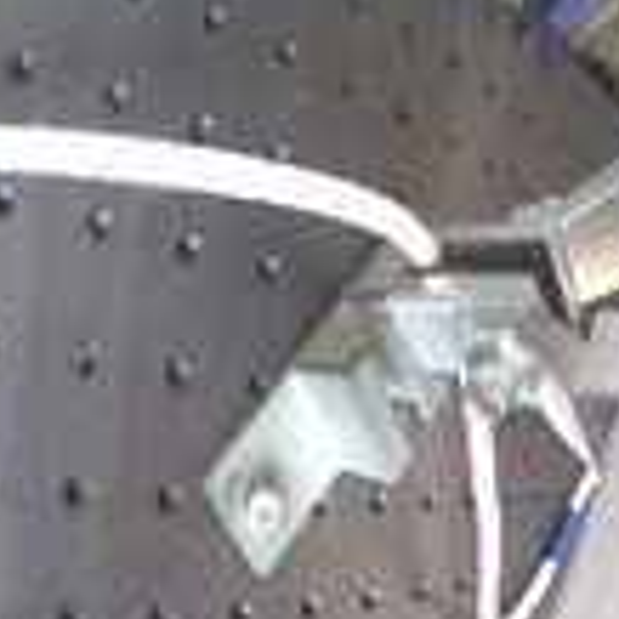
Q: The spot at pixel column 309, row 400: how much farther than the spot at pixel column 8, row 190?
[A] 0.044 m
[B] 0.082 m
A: [A] 0.044 m
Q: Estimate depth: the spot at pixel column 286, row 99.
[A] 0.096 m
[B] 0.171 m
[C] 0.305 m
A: [B] 0.171 m
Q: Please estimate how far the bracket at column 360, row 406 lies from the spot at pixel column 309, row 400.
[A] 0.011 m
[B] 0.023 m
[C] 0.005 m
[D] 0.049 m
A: [B] 0.023 m
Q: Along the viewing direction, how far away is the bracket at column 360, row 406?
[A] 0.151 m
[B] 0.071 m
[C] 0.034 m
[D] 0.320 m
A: [A] 0.151 m
